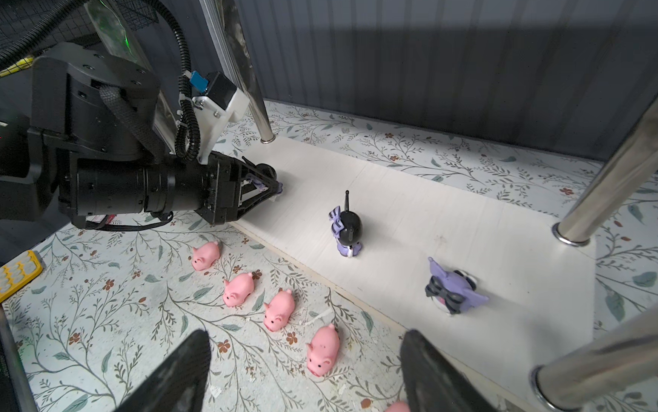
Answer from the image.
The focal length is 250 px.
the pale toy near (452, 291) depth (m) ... 0.233
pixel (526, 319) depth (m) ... 0.248
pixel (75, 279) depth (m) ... 0.406
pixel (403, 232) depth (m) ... 0.322
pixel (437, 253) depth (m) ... 0.300
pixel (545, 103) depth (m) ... 0.462
